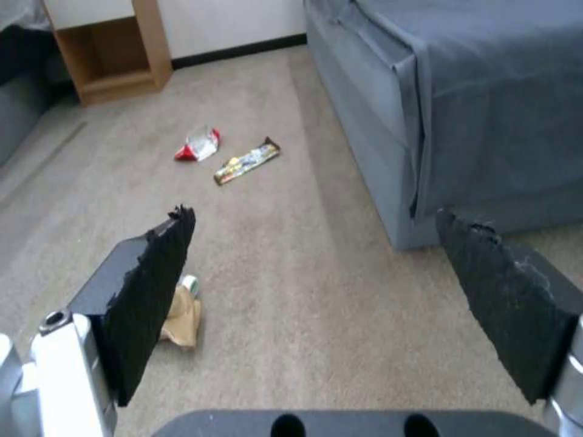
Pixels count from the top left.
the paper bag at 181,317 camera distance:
49cm
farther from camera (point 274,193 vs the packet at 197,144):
The packet at 197,144
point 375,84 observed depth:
53cm
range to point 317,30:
115cm
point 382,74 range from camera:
49cm
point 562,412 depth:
7cm
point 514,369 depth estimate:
8cm
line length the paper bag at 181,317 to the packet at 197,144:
58cm
